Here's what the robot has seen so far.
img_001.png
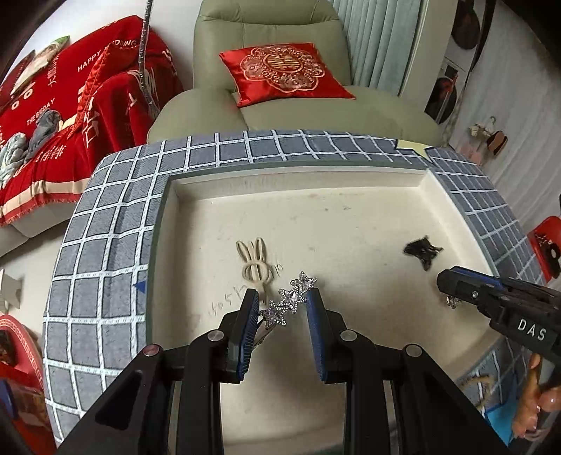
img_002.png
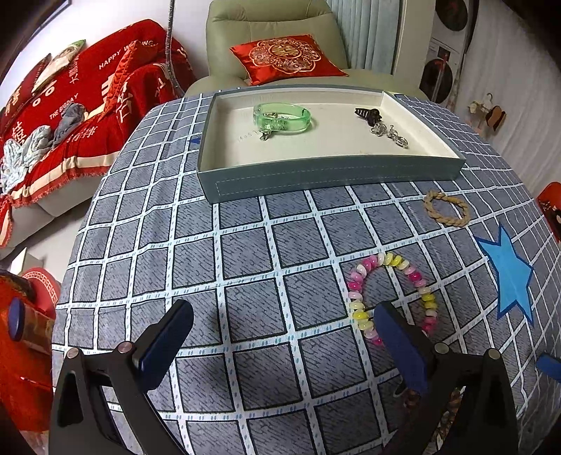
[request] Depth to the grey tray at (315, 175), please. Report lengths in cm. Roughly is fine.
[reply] 17 centimetres
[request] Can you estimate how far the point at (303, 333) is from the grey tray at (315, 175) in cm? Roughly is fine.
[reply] 12 centimetres
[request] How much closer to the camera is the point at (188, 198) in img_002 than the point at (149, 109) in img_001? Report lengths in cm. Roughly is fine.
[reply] 31 centimetres
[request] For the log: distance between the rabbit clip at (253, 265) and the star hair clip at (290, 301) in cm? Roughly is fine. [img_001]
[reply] 4 centimetres
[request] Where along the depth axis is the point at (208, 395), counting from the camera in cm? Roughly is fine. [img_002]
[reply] 10 centimetres
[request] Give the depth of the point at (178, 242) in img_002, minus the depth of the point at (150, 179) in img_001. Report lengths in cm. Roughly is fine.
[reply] -6 centimetres
